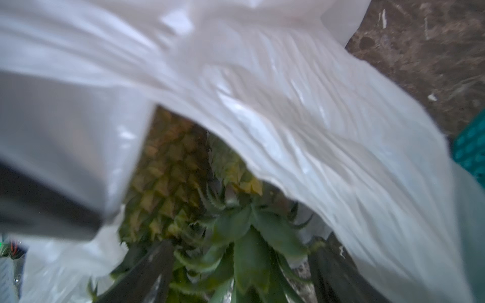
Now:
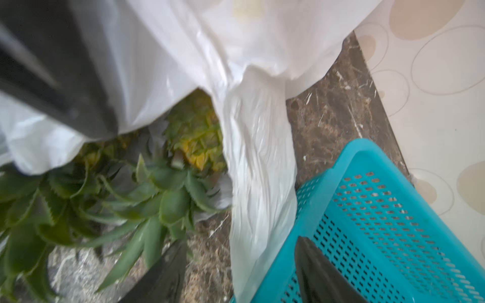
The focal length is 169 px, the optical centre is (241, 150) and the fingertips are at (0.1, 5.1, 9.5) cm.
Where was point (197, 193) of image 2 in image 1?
[271, 229]
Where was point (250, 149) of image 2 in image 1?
[310, 133]
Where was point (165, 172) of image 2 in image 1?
[225, 218]
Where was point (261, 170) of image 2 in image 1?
[358, 157]
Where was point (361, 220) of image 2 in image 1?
out of view
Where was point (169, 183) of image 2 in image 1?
[229, 231]
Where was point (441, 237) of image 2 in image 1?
out of view
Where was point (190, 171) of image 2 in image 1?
[253, 203]
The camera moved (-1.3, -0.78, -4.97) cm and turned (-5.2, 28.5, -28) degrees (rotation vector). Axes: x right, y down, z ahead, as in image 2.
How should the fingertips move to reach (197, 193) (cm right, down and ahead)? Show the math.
In image 1: (271, 229)
Lens distortion: small
Without the rotation = (271, 229) rotated by (5.2, -28.5, 28) degrees = (148, 201)
Disparity in x = 148 - 197 = -49 px
Pixels from centre = 148 - 241 = -93 px
Depth = (focal length * move right - pixels from centre * move ahead) / disparity = (169 * (-1.3) - (-93) * (-4.97)) / (-49) = (-219.7 - 462.21) / (-49) = -681.91 / (-49) = 13.9 cm
Right of the camera: about -3.6 cm
Down from the camera: about 3.3 cm
From the fingertips = (right, down, depth) - fingertips = (-3.6, 3.3, 13.9) - (0.1, 5.1, 9.5) = (-3.7, -1.8, 4.4) cm
Between the fingers? no
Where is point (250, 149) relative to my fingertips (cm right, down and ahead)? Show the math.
In image 1: (310, 133)
Lens distortion: small
Without the rotation = (310, 133) rotated by (5.2, -28.5, 28) degrees = (229, 132)
Disparity in x = 229 - 250 = -21 px
Pixels from centre = 229 - 241 = -12 px
Depth = (focal length * move right - pixels from centre * move ahead) / disparity = (169 * (-1.3) - (-12) * (-4.97)) / (-21) = (-219.7 - 59.64) / (-21) = -279.34 / (-21) = 13.3 cm
Right of the camera = (x - centre x) * depth / focal length = (250 - 241) * 13.3 / 169 = 0.7 cm
Down from the camera = (y - centre y) * depth / focal length = (149 - 150) * 13.3 / 169 = -0.1 cm
From the fingertips = (right, down, depth) - fingertips = (0.7, -0.1, 13.3) - (0.1, 5.1, 9.5) = (0.6, -5.2, 3.8) cm
Between the fingers? no
